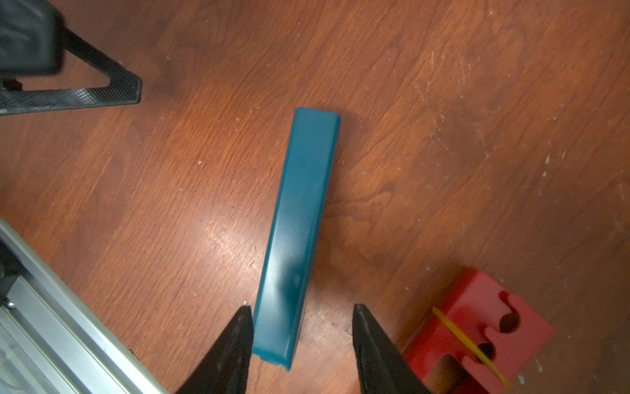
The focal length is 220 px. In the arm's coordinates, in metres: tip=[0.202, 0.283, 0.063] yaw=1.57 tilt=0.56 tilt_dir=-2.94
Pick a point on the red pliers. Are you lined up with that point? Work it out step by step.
Red pliers: at (477, 327)
Going straight down, the gripper lands at: (319, 282)
Offset right in the image ≈ 0.088 m
Offset up in the image ≈ -0.014 m
Image right, in the arm's axes = (cos(yaw), sin(yaw)) = (cos(1.57), sin(1.57)) = (0.001, 1.000)
Image up, in the arm's axes = (-sin(yaw), cos(yaw)) = (-1.000, 0.001)
Move = offset right * image right + offset up * image up = 0.088 * (0.001, 1.000) + (-0.014) * (-1.000, 0.001) = (0.014, 0.088) m
New position = tip + move = (0.202, 0.283) + (0.014, 0.088) = (0.216, 0.371) m
Distance to move = sqrt(0.014^2 + 0.088^2) = 0.089 m
Lined up (within 0.02 m)? 0.089 >= 0.02, so no
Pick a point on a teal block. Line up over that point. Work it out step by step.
Teal block: at (304, 211)
Going straight down, the gripper lands at: (319, 282)
Offset right in the image ≈ -0.006 m
Offset up in the image ≈ 0.045 m
Image right, in the arm's axes = (cos(yaw), sin(yaw)) = (cos(1.57), sin(1.57)) = (0.001, 1.000)
Image up, in the arm's axes = (-sin(yaw), cos(yaw)) = (-1.000, 0.001)
Move = offset right * image right + offset up * image up = -0.006 * (0.001, 1.000) + 0.045 * (-1.000, 0.001) = (-0.045, -0.006) m
New position = tip + move = (0.202, 0.283) + (-0.045, -0.006) = (0.157, 0.277) m
Distance to move = sqrt((-0.045)^2 + (-0.006)^2) = 0.045 m
Lined up before moving (within 0.02 m)? 0.045 >= 0.02, so no
